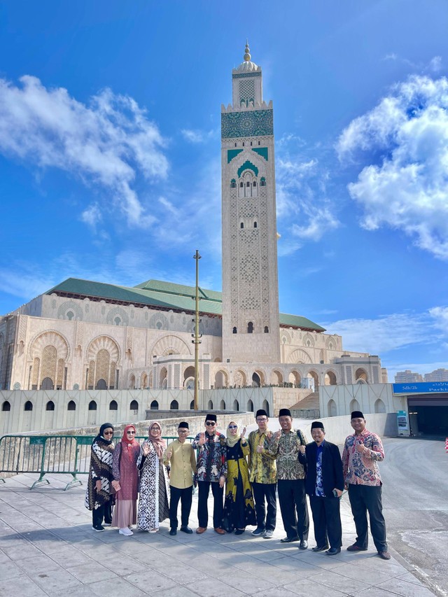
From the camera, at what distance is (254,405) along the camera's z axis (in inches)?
1219

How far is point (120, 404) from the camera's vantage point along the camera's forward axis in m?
31.2

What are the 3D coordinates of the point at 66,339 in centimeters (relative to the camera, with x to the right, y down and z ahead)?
(-1432, 370, 4050)

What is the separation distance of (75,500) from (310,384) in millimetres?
31154

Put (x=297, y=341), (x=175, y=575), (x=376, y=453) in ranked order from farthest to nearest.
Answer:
(x=297, y=341) → (x=376, y=453) → (x=175, y=575)

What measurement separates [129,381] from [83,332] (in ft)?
21.3

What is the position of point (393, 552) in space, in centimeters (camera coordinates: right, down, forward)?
(187, 280, 489)

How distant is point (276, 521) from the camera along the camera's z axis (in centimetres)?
596

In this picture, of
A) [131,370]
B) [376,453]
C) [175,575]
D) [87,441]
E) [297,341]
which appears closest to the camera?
[175,575]

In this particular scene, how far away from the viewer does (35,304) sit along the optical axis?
44719mm

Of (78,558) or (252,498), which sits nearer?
(78,558)

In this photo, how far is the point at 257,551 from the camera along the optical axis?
4.73 metres

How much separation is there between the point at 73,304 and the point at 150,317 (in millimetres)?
8244

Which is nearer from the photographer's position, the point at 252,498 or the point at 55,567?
the point at 55,567

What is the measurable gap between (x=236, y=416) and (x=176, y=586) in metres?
17.2

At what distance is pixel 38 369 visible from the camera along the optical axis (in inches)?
1532

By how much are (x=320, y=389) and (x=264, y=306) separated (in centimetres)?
2057

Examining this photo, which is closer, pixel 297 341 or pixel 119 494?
pixel 119 494

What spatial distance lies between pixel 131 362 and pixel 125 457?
39.4 meters

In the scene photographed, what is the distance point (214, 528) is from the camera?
543 centimetres

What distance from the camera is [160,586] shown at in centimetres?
380

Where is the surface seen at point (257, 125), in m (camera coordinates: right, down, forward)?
(3.71, -19.27, 49.53)

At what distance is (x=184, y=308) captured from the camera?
5175 cm
